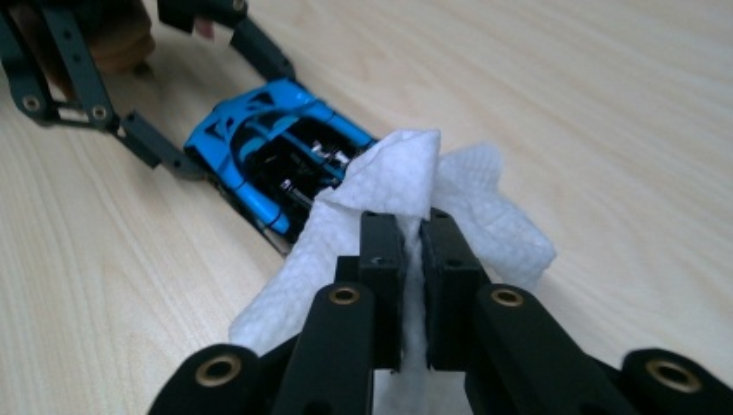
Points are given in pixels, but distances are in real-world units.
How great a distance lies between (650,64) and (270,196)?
22.0 cm

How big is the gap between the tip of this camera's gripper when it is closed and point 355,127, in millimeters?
78

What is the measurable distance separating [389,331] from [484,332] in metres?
0.019

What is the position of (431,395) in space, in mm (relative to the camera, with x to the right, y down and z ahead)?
(14, 40, 80)

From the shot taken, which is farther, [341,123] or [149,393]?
[341,123]

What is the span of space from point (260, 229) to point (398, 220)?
0.088m

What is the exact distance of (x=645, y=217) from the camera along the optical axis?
0.526 feet

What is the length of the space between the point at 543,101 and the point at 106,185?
23.9 centimetres

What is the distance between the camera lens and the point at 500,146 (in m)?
0.188

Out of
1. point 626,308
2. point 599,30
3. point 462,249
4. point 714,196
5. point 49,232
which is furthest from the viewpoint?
point 599,30

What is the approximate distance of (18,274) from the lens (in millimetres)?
174

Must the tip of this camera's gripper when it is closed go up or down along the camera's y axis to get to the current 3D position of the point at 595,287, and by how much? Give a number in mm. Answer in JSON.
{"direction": "down", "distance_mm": 23}

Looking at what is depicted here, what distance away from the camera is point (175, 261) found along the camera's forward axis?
0.170 meters

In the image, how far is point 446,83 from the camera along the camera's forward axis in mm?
215

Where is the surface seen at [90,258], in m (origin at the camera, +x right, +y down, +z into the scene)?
(-0.129, 0.024, 0.175)

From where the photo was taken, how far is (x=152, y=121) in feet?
0.727

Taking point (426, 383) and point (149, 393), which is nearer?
point (426, 383)

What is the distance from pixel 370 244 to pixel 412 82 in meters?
0.164

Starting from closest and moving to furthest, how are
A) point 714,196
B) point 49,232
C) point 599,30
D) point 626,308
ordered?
1. point 626,308
2. point 714,196
3. point 49,232
4. point 599,30

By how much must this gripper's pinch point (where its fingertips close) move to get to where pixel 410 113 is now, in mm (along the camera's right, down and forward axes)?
(16, -61, 94)

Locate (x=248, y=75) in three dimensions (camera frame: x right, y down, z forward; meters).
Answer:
(-0.074, -0.084, 0.237)

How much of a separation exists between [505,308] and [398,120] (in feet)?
0.504

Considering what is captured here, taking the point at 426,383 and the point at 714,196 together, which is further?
the point at 714,196

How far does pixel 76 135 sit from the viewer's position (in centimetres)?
22.1

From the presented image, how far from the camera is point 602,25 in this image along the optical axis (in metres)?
0.231

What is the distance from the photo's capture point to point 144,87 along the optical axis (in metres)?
0.240

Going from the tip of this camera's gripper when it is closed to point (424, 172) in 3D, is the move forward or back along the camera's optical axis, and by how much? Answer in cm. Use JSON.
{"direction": "back", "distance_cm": 2.5}
